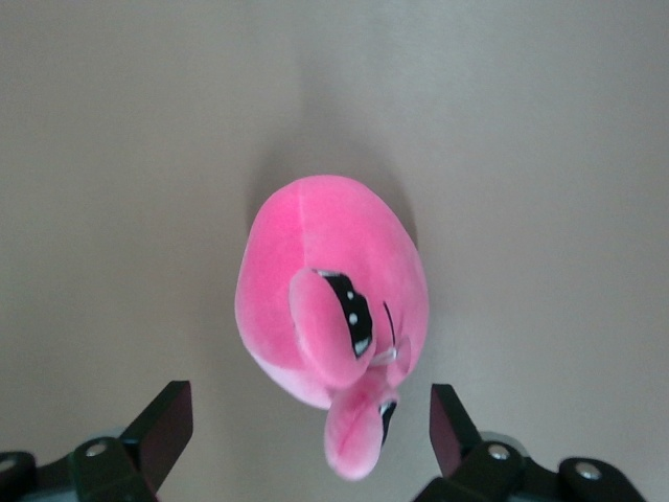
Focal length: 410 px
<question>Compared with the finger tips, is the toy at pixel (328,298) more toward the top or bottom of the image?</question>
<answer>top</answer>
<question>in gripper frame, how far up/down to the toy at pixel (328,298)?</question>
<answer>1.6 inches up</answer>
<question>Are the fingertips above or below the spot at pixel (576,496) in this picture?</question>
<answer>above</answer>
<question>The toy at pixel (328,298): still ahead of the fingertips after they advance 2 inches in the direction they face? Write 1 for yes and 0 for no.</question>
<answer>0</answer>
